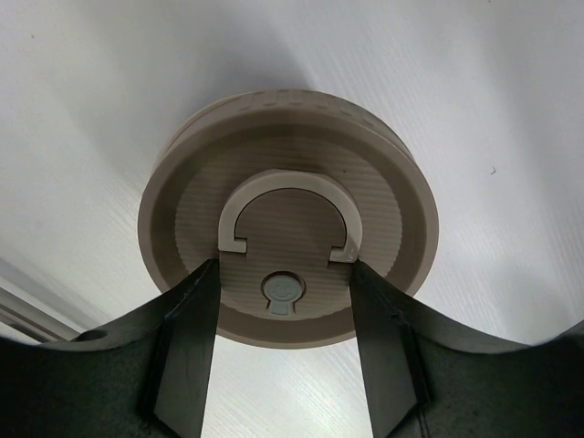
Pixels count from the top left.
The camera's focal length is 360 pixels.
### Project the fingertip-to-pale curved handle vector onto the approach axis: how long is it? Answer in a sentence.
In the pointing direction, the distance still to close between the jaws and the pale curved handle is 0.006 m.

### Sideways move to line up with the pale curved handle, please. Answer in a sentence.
Relative to the jaws, the side-to-side position of the pale curved handle is 0.007 m left.

